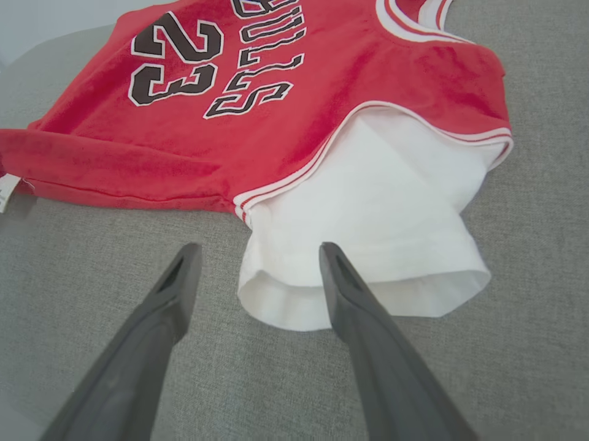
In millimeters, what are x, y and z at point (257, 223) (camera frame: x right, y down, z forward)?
(-18, 2, 148)

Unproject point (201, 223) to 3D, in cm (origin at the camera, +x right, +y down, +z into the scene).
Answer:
(-6.0, 0.2, 19.0)

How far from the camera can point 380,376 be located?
0.219 ft

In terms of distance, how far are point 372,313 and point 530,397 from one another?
0.347 feet

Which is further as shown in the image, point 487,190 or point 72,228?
point 72,228

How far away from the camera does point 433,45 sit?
18.9 cm

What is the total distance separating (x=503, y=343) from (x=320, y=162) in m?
0.118

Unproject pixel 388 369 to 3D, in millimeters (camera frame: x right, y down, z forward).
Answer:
(20, 33, 67)

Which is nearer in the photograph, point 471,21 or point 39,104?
point 471,21

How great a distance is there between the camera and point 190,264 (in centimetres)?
9.0

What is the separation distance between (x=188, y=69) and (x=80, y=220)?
6.37 inches

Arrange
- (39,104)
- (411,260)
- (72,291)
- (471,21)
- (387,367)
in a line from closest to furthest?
(387,367), (411,260), (72,291), (471,21), (39,104)

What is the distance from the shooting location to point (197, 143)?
0.704ft

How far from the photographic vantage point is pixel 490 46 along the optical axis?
22.1 cm

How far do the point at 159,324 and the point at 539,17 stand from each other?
33.0 cm

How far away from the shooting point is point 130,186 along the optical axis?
20.6cm

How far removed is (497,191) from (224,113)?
0.182m

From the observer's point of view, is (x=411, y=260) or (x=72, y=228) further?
(x=72, y=228)

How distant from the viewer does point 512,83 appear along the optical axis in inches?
7.81

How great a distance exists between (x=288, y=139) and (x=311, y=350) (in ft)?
0.400

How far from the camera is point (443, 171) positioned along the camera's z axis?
0.462 feet

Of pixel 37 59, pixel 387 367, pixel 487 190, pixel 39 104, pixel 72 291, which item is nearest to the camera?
pixel 387 367

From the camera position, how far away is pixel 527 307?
14.1 centimetres
